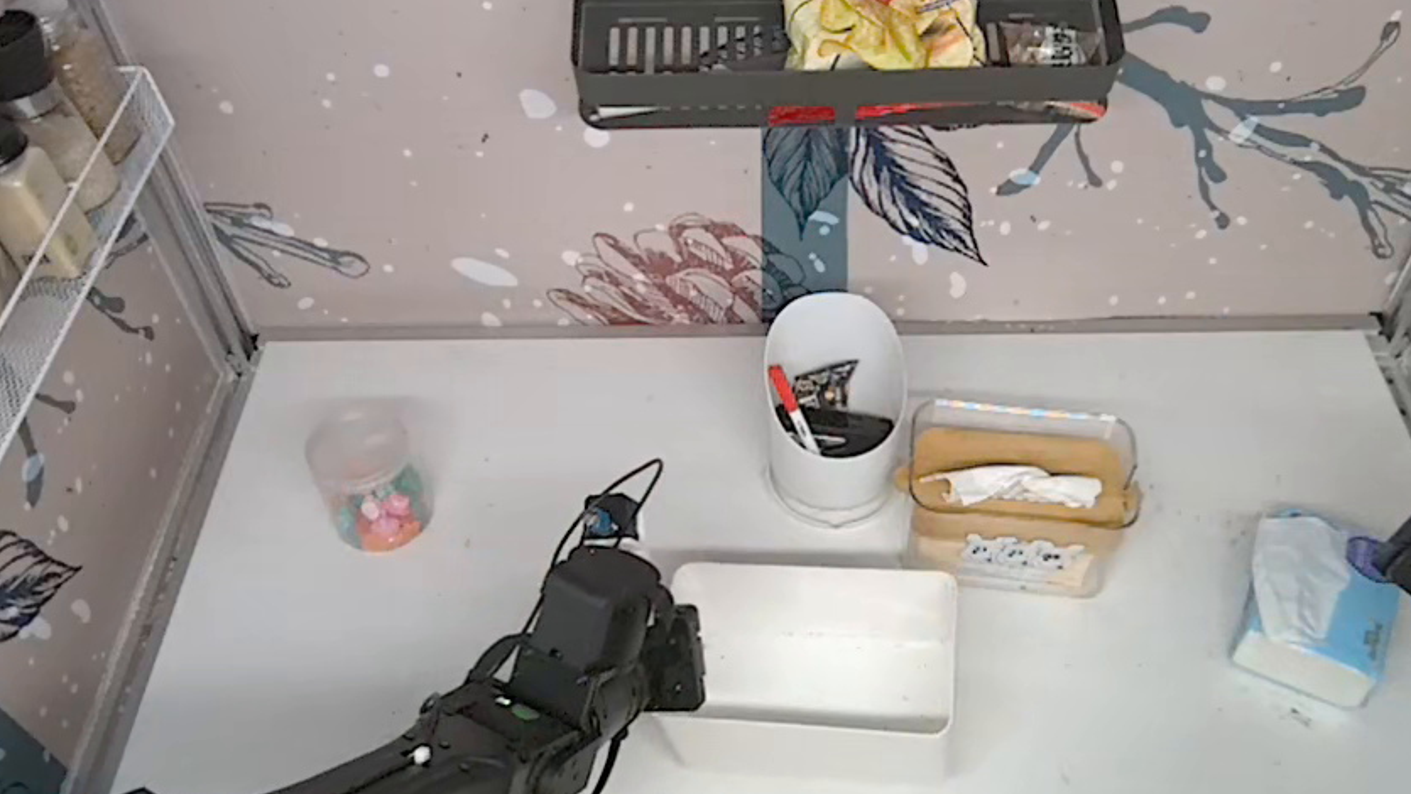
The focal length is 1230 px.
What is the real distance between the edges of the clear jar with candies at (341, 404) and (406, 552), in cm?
14.0
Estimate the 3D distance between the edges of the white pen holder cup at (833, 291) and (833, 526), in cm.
20.4
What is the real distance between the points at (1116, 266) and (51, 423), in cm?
98.0
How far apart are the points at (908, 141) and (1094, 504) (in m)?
0.390
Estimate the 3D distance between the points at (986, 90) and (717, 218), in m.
0.358
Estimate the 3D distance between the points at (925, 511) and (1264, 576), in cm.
26.5
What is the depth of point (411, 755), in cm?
59.3
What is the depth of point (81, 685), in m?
1.020
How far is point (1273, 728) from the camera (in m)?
0.964
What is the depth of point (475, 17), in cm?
102.9
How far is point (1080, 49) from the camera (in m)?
0.915
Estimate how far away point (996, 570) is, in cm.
102.1
